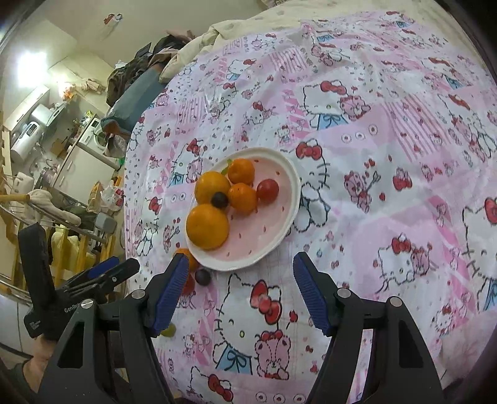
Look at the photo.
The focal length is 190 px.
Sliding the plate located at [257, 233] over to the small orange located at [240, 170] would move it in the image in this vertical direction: up.
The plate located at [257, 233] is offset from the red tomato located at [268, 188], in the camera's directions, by 1 cm to the left, 6 cm down and 0 cm forward.
